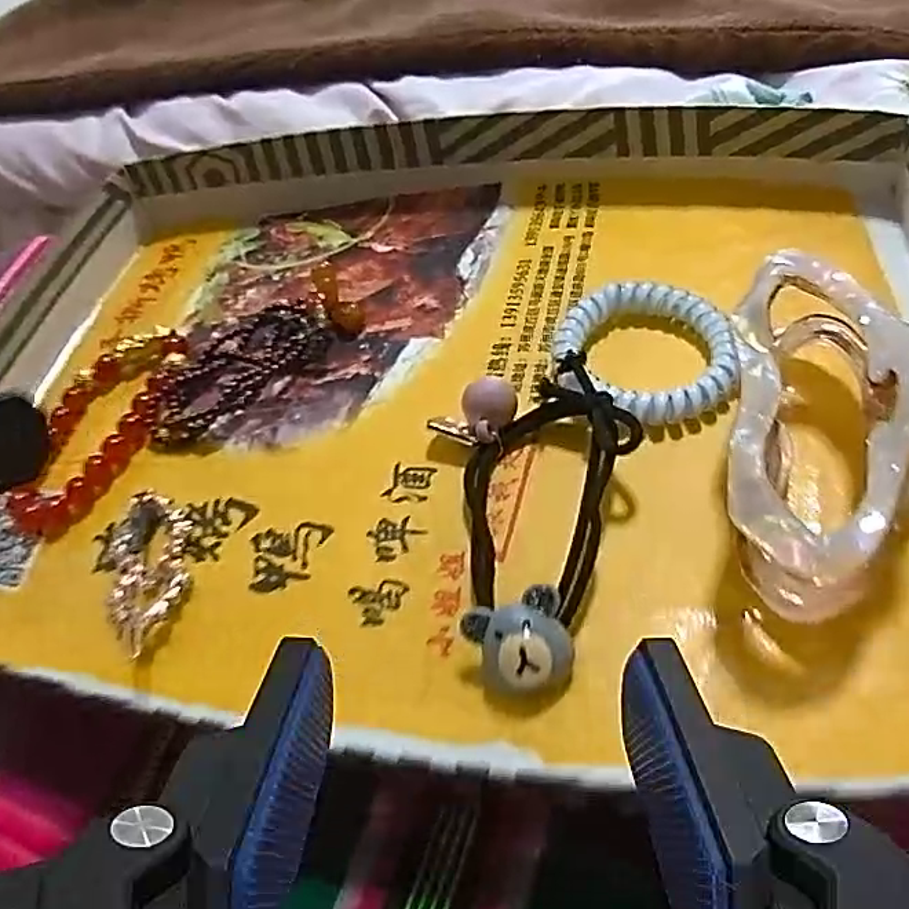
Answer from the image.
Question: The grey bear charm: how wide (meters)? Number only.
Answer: 0.020

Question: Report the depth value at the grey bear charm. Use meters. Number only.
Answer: 0.177

